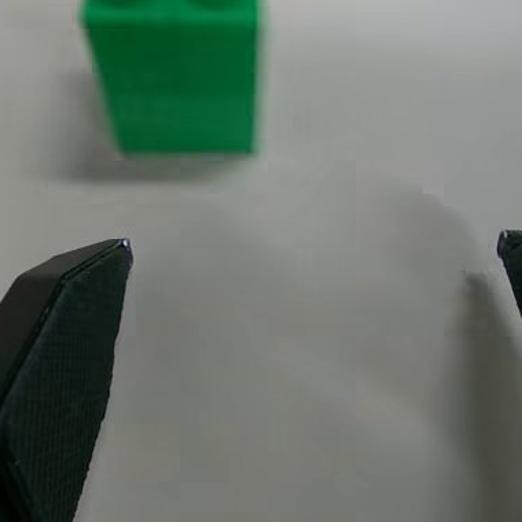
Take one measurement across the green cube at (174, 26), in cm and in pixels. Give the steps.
True span ≈ 3.0 cm
Endpoints: (85, 26), (258, 26)
Apparent span = 258 − 85 = 173 px
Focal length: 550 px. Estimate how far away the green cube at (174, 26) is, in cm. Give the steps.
Distance from the camera = focal length × true span ÷ apparent span = 550 × 3.0 ÷ 173 = 9.5 cm
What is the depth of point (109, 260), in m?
0.09
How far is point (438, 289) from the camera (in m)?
0.10
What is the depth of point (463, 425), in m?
0.09
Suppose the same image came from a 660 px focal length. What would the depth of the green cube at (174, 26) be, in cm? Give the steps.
Distance from the camera = focal length × true span ÷ apparent span = 660 × 3.0 ÷ 173 = 11.4 cm
